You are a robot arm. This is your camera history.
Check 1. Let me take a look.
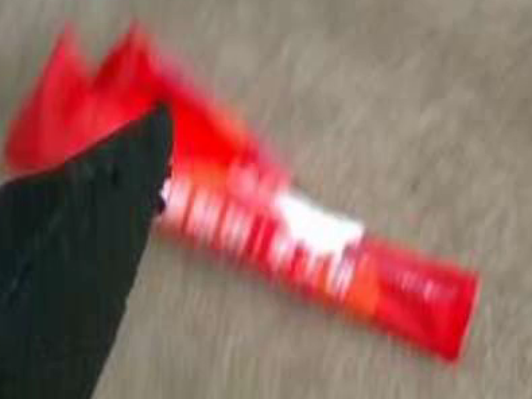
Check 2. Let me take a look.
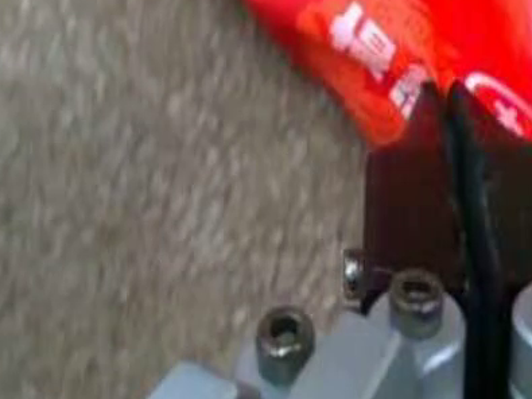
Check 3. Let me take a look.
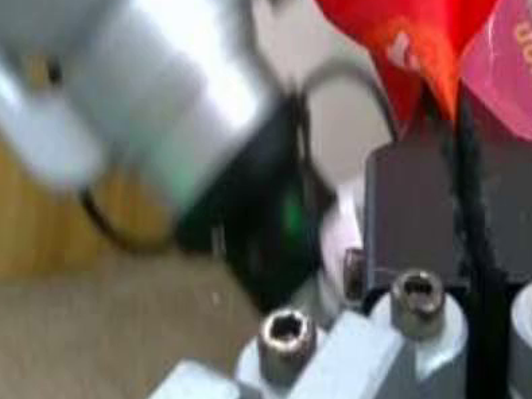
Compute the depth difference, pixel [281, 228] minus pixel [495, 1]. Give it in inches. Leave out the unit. 5.1
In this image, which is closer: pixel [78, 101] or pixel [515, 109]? pixel [515, 109]
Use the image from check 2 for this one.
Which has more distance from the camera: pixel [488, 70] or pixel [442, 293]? pixel [488, 70]
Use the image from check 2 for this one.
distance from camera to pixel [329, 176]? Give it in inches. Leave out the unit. 6.1
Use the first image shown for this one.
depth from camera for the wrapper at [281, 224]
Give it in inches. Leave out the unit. 13.3
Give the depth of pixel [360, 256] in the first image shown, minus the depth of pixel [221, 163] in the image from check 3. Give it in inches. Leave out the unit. 4.1
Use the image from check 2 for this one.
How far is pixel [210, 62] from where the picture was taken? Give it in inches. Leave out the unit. 6.3
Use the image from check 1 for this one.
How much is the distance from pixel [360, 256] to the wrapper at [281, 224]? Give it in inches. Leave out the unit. 1.7
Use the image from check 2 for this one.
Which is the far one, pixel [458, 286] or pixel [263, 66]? pixel [263, 66]
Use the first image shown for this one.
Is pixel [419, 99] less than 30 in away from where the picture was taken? yep
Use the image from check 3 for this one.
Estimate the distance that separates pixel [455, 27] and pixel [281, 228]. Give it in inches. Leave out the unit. 5.3
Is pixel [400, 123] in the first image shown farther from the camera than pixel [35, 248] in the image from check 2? yep
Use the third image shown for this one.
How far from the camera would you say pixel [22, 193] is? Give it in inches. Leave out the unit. 35.0
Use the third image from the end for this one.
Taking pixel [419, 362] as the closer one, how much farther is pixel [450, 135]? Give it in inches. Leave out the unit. 2.9
